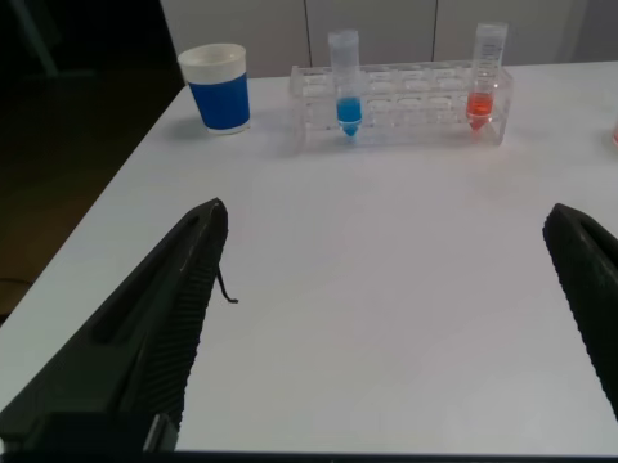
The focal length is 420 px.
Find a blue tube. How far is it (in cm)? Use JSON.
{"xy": [348, 94], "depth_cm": 45.0}
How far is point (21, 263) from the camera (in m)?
1.52
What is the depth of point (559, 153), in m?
0.45
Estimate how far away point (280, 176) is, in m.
0.45
